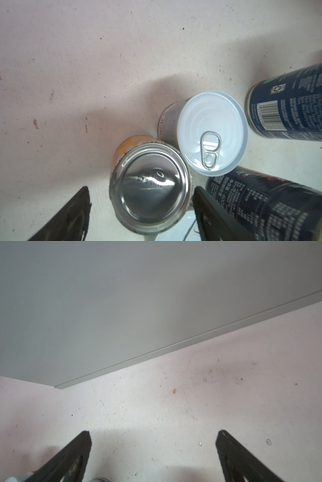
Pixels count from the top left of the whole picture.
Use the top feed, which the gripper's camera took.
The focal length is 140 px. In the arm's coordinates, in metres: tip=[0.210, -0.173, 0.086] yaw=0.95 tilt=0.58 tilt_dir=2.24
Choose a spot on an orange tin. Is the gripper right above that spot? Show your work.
Orange tin: at (148, 188)
Spot straight below the gripper: (140, 196)
Offset right in the picture ≈ 0.004 m
Offset up in the picture ≈ 0.007 m
Picture right, in the arm's axes = (cos(yaw), sin(yaw)) = (cos(0.95), sin(0.95)) = (0.582, 0.813)
Picture up, in the arm's axes = (-sin(yaw), cos(yaw)) = (-0.813, 0.582)
Move = offset right * picture right + offset up * picture up = 0.004 * (0.582, 0.813) + 0.007 * (-0.813, 0.582) = (-0.003, 0.007) m
Goal = tip + move = (0.210, -0.173) + (-0.003, 0.007) = (0.207, -0.166) m
Distance to move = sqrt((-0.003)^2 + 0.007^2) = 0.008 m
Lined up (within 0.02 m)? 0.008 < 0.02, so yes
